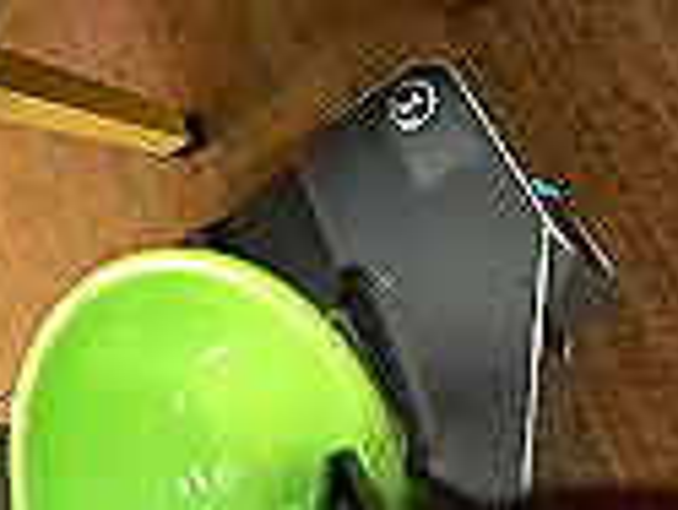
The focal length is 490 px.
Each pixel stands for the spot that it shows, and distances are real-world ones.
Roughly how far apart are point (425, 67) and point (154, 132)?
58.3 centimetres

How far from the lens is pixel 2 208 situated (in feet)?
4.907

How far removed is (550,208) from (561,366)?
16.7 cm

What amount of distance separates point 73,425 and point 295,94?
0.886 meters

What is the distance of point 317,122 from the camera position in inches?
36.62

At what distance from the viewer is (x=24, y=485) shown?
0.134m

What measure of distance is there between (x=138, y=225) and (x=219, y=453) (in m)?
1.129

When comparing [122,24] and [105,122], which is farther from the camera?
[122,24]

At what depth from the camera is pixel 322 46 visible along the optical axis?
3.016 ft

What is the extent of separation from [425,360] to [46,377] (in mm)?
427

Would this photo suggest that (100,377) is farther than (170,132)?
No

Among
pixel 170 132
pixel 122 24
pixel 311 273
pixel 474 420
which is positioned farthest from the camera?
pixel 122 24

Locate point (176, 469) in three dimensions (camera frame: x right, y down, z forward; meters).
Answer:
(-0.054, 0.072, 0.159)

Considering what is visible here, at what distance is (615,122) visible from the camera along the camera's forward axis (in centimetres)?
71.5

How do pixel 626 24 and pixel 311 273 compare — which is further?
pixel 626 24

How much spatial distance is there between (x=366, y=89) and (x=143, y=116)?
416mm

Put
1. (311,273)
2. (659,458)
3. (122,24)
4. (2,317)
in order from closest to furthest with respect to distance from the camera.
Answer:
(311,273) < (659,458) < (122,24) < (2,317)

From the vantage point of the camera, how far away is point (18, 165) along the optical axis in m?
1.441

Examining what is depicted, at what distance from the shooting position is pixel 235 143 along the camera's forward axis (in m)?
1.026

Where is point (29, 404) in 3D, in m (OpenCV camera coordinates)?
(-0.092, 0.045, 0.138)

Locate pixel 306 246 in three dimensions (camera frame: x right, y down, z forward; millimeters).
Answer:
(-44, -11, 645)

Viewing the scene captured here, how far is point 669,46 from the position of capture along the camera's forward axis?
2.258 feet

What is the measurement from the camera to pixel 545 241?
46.9cm
